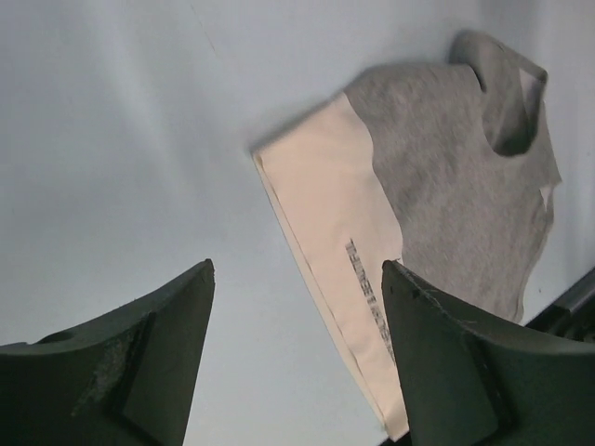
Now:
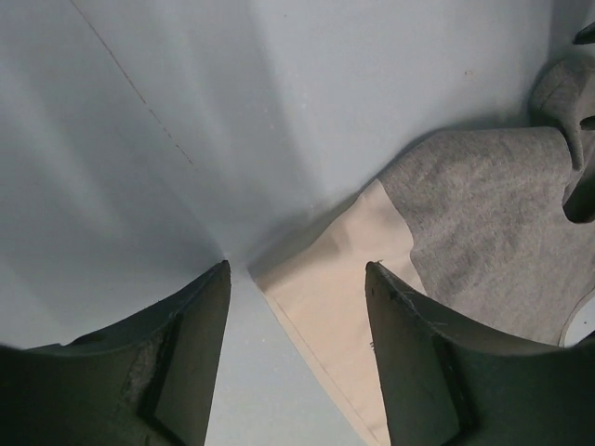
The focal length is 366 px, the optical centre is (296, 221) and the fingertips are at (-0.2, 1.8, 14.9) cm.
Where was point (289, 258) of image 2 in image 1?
[278, 142]
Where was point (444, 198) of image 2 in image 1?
[393, 112]
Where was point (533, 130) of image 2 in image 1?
[450, 65]
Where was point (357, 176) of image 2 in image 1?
[325, 87]
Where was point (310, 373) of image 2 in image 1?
[297, 265]
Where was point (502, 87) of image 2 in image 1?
[428, 44]
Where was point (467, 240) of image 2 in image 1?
[416, 159]
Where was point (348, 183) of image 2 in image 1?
[320, 88]
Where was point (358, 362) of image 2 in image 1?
[337, 265]
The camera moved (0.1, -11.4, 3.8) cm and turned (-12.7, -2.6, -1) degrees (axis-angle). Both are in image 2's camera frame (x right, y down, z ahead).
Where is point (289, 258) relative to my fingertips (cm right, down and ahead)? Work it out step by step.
In image 1: (278, 142)
Lens distortion: small
Without the rotation = (278, 142) rotated by (12.7, 2.6, 1) degrees = (296, 51)
Parallax in y = 51 − 258 = -207 px
Pixels from centre = 51 − 221 = -170 px
Depth = (focal length × move down − pixels from centre × move ahead) / parallax = (366 × (-11.4) − (-170) × 3.8) / (-207) = (-4172.4 − (-646)) / (-207) = -3526.4 / (-207) = 17.0 cm
Right of the camera = (x − centre x) × depth / focal length = (289 − 296) × 17.0 / 366 = -0.3 cm
Down from the camera = (y − centre y) × depth / focal length = (258 − 221) × 17.0 / 366 = 1.7 cm
Offset = (right, down, depth) − fingertips = (-0.3, 1.7, 17.0) − (-0.2, 1.8, 14.9) = (-0.1, -0.1, 2.1) cm
Between the fingers? maybe
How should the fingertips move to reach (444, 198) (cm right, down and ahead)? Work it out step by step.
In image 1: (393, 112)
Lens distortion: small
Without the rotation = (393, 112) rotated by (12.7, 2.6, 1) degrees = (425, 16)
Parallax in y = 16 − 198 = -182 px
Pixels from centre = 16 − 221 = -205 px
Depth = (focal length × move down − pixels from centre × move ahead) / parallax = (366 × (-11.4) − (-205) × 3.8) / (-182) = (-4172.4 − (-779)) / (-182) = -3393.4 / (-182) = 18.6 cm
Right of the camera = (x − centre x) × depth / focal length = (444 − 296) × 18.6 / 366 = 7.5 cm
Down from the camera = (y − centre y) × depth / focal length = (198 − 221) × 18.6 / 366 = -1.2 cm
Offset = (right, down, depth) − fingertips = (7.5, -1.2, 18.6) − (-0.2, 1.8, 14.9) = (7.7, -3.0, 3.7) cm
Between the fingers? no
